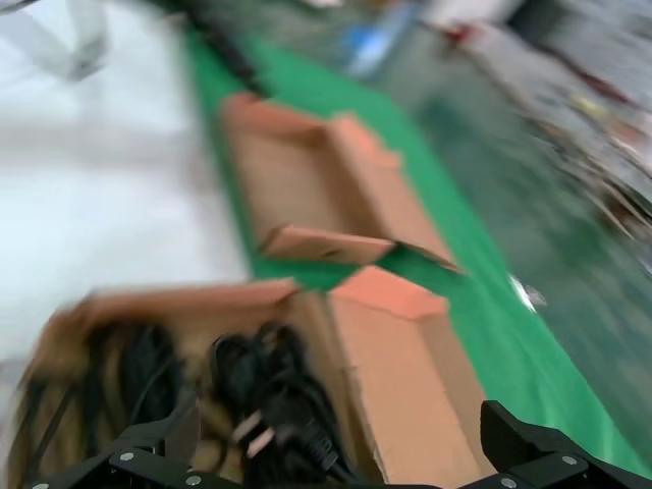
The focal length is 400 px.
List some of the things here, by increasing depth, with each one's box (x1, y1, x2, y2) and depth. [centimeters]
1. black cable bundle: [12, 319, 183, 481]; 27.9 cm
2. black cable bundle: [210, 323, 361, 488]; 28.3 cm
3. open cardboard box: [28, 267, 492, 488]; 41.5 cm
4. open cardboard box: [222, 95, 457, 270]; 61.2 cm

